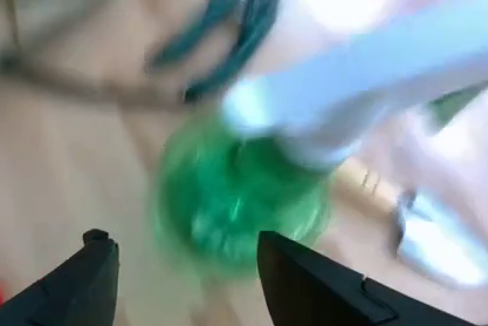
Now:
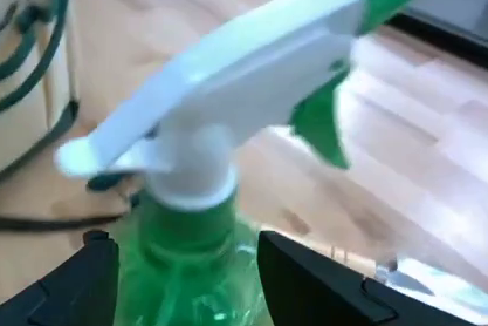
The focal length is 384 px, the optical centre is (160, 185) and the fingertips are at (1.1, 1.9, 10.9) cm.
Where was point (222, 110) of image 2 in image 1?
[397, 92]
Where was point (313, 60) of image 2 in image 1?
out of view
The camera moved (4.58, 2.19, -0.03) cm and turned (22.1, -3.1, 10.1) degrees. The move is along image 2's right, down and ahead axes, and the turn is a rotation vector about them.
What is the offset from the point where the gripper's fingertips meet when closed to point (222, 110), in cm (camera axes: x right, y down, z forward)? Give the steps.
In image 1: (397, 92)
Lens distortion: small
Corrected for the turn = (397, 92) rotated by (-22.1, 3.1, -10.1) degrees = (410, 199)
Parallax in x = 410 - 222 = 188 px
Pixels from centre = 410 - 160 = 250 px
Depth = (focal length · move right - pixels from centre · move ahead) / parallax = (384 · 4.58 - 250 · (-0.03)) / 188 = (1758.72 - (-7.5)) / 188 = 1766.22 / 188 = 9.4 cm
Right of the camera = (x - centre x) · depth / focal length = (222 - 160) · 9.4 / 384 = 1.5 cm
Down from the camera = (y - centre y) · depth / focal length = (110 - 185) · 9.4 / 384 = -1.8 cm
From the fingertips = (right, down, depth) - fingertips = (1.5, -1.8, 9.4) - (1.1, 1.9, 10.9) = (0.4, -3.7, -1.5) cm
If I closed now, would that point be between the fingertips? no
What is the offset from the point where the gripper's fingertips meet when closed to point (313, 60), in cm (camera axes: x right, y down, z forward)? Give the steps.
In image 1: out of view, so can't triangulate
Estimated depth ≈ 9.2 cm
Right of the camera = (x - centre x) · depth / focal length = (313 - 160) · 9.2 / 384 = 3.7 cm
Down from the camera = (y - centre y) · depth / focal length = (60 - 185) · 9.2 / 384 = -3.0 cm
From the fingertips = (right, down, depth) - fingertips = (3.7, -3.0, 9.2) - (1.1, 1.9, 10.9) = (2.6, -4.9, -1.7) cm
If I closed now, would that point be between the fingertips? no
